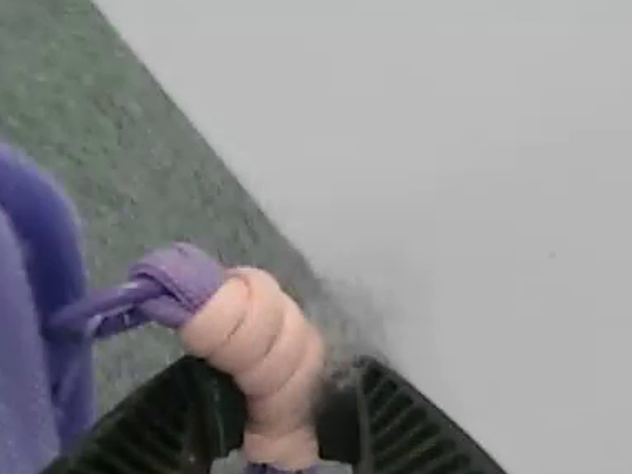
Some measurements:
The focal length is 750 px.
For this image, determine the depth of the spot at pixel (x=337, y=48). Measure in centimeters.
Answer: Approx. 39.6 cm.
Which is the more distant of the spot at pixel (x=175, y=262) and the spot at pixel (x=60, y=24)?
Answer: The spot at pixel (x=60, y=24).
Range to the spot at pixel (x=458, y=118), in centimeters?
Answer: Approx. 38.9 cm.
